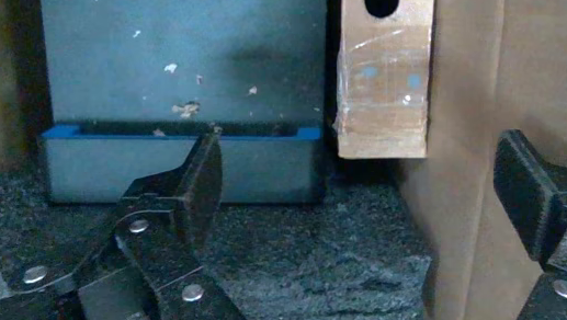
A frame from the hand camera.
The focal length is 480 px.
Pixel (14, 313) sits 9 cm from the camera.
The camera sees pixel (563, 288) at a depth of 8 cm.
Out of pixel (355, 24) and pixel (565, 264), closest to the camera is pixel (565, 264).
The Euclidean distance from pixel (563, 288) to pixel (14, 313) measures 10 cm.
Pixel (565, 264) and pixel (157, 246) are 8 cm apart.
Pixel (80, 260) appears at a camera distance of 10 cm.
Seen from the camera, pixel (157, 246) lies at a depth of 10 cm.
